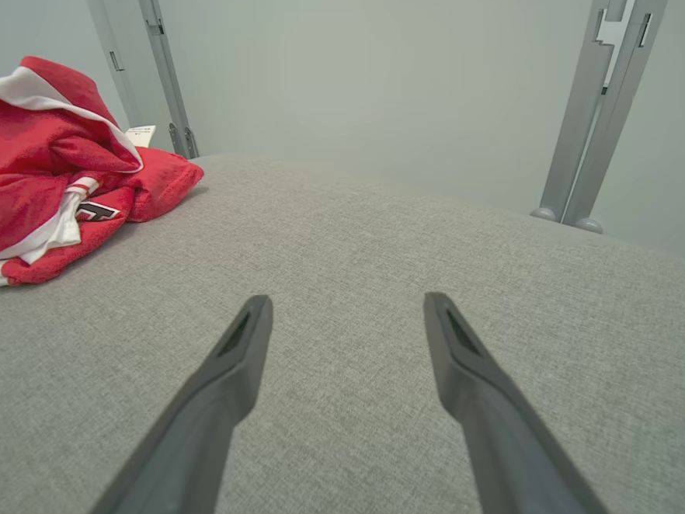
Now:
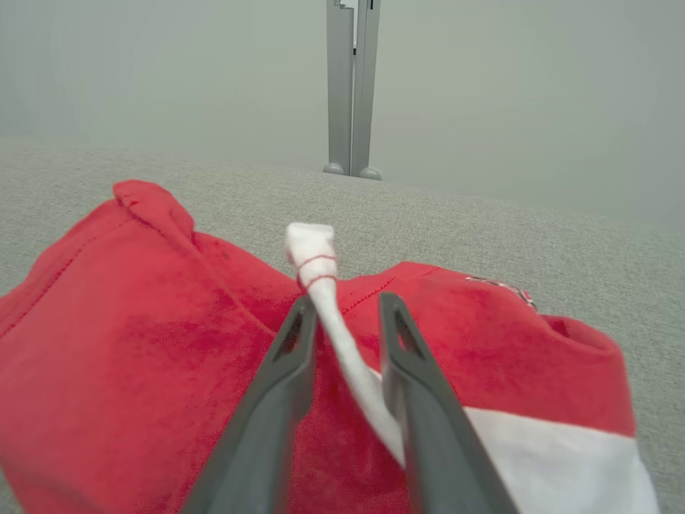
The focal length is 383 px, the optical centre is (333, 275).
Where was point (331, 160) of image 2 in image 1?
[542, 204]
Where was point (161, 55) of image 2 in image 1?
[380, 85]
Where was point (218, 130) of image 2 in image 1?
[419, 160]
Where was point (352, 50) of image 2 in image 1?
[602, 89]
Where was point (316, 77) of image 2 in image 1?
[549, 116]
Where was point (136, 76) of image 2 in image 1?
[349, 103]
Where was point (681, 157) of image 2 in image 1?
out of view
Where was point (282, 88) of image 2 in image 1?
[503, 125]
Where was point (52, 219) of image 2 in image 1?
[325, 252]
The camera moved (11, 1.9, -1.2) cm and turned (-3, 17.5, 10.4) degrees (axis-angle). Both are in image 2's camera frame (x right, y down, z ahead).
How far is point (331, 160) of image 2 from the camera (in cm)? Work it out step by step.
In image 1: (542, 204)
Lens distortion: small
With the camera's turn undone = (542, 204) rotated by (3, -17.5, -10.4) degrees = (395, 168)
Disparity in x = 395 − 331 = 64 px
Pixels from centre = 395 − 333 = 62 px
Depth = (focal length × move right − pixels from centre × move ahead) ÷ disparity = (383 × 11 − 62 × (-1.2)) ÷ 64 = (4213 − (-74.4)) ÷ 64 = 4287.4 ÷ 64 = 67.0 cm
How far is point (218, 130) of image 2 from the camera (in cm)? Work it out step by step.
In image 1: (419, 160)
Lens distortion: small
With the camera's turn undone = (419, 160) rotated by (3, -17.5, -10.4) degrees = (278, 136)
Disparity in x = 278 − 218 = 60 px
Pixels from centre = 278 − 333 = -55 px
Depth = (focal length × move right − pixels from centre × move ahead) ÷ disparity = (383 × 11 − (-55) × (-1.2)) ÷ 60 = (4213 − 66) ÷ 60 = 4147 ÷ 60 = 69.1 cm
